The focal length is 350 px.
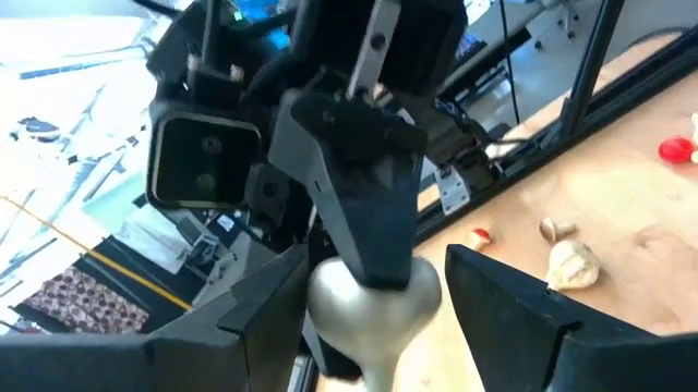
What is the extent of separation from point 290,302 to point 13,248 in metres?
5.236

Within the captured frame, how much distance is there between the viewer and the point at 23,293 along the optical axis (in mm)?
3782

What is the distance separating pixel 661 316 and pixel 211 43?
1.265ft

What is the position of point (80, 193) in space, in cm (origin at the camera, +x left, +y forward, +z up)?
(350.5, 451.0, 8.2)

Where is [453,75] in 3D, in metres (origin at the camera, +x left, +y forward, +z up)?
(-0.304, 1.057, 0.373)

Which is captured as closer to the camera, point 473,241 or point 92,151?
point 473,241

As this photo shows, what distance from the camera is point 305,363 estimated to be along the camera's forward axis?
22.86 inches

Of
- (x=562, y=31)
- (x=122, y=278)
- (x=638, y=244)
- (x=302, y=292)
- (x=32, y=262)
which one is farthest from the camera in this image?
(x=122, y=278)

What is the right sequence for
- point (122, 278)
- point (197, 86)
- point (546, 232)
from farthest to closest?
point (122, 278)
point (546, 232)
point (197, 86)

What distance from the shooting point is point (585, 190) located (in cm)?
44.8

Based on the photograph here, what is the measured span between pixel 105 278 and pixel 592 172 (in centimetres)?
543.2

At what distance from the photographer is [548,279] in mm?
371

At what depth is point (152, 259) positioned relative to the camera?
16.231 feet

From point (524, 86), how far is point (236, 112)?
3.242m

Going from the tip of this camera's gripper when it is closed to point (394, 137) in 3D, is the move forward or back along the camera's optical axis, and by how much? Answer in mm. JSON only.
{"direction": "forward", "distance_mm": 25}

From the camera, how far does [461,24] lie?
0.138 metres

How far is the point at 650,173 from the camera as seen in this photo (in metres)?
0.394

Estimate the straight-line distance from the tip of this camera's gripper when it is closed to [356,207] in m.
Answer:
0.019

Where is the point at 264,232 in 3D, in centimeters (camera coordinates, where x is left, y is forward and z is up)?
(4.3, 17.2, -1.6)

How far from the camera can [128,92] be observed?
4.076 metres

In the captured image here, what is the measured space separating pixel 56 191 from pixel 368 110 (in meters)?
5.314

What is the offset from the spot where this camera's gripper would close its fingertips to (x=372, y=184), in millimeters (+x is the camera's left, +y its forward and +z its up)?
(3, 10, 24)

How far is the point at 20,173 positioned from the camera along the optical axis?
3.590 metres

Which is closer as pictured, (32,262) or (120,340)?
(120,340)

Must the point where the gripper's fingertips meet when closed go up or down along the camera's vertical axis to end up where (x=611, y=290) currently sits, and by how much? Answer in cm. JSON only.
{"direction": "down", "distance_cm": 6.7}

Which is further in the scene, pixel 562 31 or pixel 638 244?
pixel 562 31

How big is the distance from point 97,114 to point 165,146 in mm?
4802
